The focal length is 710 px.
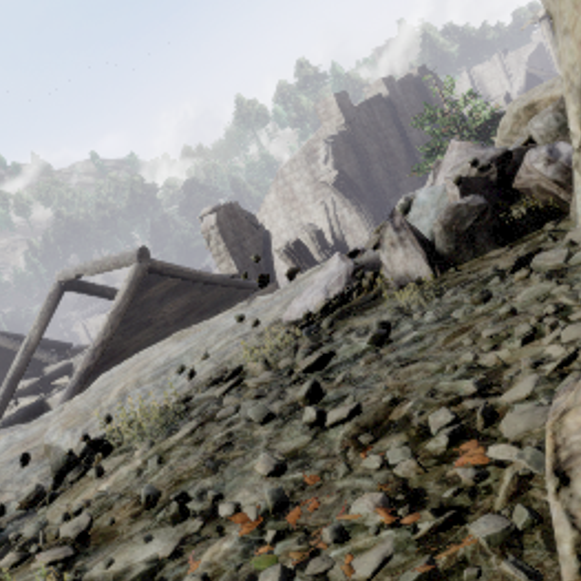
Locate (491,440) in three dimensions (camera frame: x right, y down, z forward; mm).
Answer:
(516, 402, 1967)

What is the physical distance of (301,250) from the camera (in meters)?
29.2

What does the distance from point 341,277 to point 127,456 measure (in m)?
1.96

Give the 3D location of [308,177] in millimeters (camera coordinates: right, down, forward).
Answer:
(695, -6088, 39347)

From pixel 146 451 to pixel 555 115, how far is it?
3.31 metres

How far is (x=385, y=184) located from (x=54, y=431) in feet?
112

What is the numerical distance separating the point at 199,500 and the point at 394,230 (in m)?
2.39

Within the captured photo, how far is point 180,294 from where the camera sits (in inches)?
754

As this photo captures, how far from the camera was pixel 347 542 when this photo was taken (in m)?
1.75

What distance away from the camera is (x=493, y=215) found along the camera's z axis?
411 centimetres

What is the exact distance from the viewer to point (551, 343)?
2462mm

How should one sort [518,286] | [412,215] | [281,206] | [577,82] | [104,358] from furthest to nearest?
1. [281,206]
2. [104,358]
3. [412,215]
4. [518,286]
5. [577,82]

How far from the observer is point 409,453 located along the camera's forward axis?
81.0 inches

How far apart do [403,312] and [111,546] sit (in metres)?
1.94

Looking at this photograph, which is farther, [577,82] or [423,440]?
[423,440]

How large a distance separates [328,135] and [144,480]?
3363 cm

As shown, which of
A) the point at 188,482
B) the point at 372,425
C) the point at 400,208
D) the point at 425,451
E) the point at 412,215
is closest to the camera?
the point at 425,451

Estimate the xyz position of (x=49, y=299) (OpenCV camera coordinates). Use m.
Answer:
(-7.57, 0.29, 21.17)

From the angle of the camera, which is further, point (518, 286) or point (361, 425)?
point (518, 286)

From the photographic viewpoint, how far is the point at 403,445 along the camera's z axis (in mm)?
2120

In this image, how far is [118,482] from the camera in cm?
296

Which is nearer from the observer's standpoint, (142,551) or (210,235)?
(142,551)

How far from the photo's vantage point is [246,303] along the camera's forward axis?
247 inches
